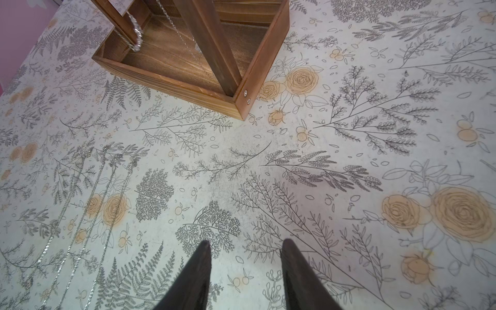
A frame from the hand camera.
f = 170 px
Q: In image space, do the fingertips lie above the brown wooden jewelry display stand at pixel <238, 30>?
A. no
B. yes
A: A. no
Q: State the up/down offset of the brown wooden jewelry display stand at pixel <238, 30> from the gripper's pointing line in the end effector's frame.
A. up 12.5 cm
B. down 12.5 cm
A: A. up 12.5 cm
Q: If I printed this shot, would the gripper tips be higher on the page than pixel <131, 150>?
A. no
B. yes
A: A. no
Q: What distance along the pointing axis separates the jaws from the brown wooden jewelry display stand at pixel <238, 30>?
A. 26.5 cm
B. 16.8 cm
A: A. 26.5 cm
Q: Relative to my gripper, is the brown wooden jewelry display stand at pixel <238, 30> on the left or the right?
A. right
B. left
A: B. left
